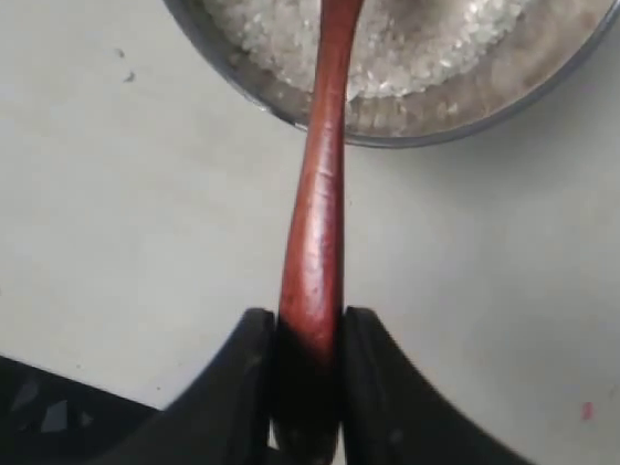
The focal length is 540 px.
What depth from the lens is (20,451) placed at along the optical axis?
247 millimetres

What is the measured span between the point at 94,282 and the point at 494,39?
0.575 feet

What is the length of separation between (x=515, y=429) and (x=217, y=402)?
256mm

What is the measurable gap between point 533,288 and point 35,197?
0.720 feet

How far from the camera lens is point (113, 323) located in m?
0.231

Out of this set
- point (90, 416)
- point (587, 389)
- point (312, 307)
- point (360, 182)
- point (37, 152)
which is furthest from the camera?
point (587, 389)

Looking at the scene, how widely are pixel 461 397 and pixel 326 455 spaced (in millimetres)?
194

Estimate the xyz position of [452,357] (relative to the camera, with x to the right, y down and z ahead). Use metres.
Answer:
(0.069, 0.060, 0.268)

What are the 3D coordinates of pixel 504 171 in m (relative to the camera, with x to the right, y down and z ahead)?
(0.084, -0.026, 0.235)

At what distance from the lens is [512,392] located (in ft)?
0.928

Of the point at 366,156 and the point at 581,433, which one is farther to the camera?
the point at 581,433

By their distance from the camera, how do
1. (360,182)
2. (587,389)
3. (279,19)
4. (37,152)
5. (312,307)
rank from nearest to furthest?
(312,307)
(279,19)
(37,152)
(360,182)
(587,389)

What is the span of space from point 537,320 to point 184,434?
23.4 centimetres

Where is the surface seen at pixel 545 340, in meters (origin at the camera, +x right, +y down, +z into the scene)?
(0.116, 0.053, 0.274)

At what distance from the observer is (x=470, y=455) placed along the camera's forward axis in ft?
0.222

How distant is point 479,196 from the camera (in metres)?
0.237

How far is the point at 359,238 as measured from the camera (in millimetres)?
236

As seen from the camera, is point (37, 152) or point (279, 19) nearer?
point (279, 19)

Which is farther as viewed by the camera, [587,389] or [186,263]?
[587,389]

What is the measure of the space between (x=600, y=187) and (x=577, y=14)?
110 mm

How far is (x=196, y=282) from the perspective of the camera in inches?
9.07

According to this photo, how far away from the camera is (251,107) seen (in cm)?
20.6

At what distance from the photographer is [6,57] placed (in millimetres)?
187
